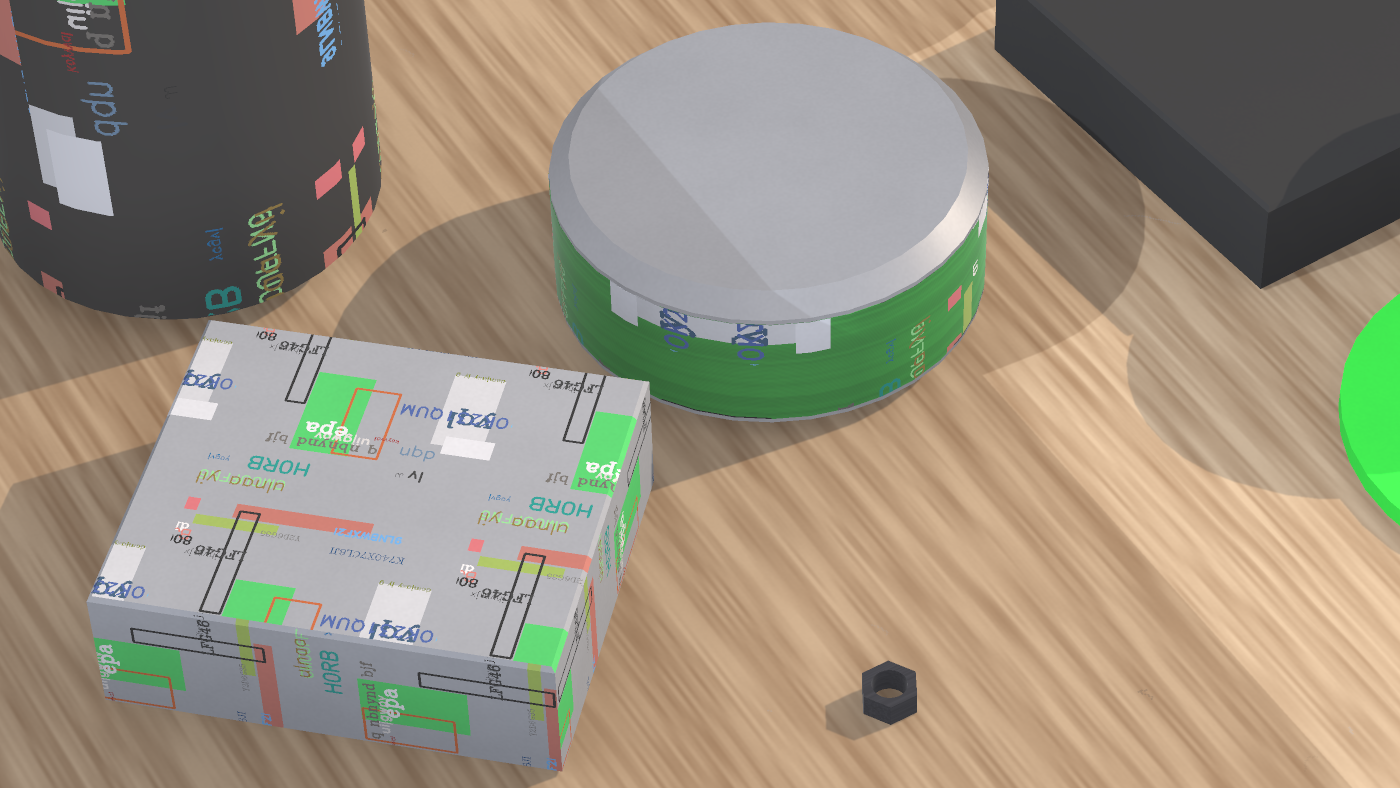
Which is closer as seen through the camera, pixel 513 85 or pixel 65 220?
pixel 65 220

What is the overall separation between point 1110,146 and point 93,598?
23.8 cm

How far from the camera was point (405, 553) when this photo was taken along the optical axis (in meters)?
0.73

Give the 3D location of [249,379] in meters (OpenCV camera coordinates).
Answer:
(-0.083, -0.003, 0.763)

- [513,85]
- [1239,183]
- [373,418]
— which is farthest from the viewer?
[513,85]

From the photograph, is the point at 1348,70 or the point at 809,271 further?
the point at 1348,70

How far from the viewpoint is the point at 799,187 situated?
786mm

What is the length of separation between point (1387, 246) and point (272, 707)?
0.24 meters

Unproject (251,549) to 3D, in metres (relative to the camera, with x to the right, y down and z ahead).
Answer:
(-0.080, 0.028, 0.733)

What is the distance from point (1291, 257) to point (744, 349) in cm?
11.7

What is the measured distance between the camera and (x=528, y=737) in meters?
0.73

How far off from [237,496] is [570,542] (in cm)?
6.2

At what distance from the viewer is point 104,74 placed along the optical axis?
2.502ft

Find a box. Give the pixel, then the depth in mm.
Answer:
(377, 544), 733 mm

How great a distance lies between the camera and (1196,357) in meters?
0.80

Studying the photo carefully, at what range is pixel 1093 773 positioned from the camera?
729mm

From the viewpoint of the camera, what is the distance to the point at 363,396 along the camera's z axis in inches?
29.90

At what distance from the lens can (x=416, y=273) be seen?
2.701 ft

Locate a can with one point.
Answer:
(769, 221)
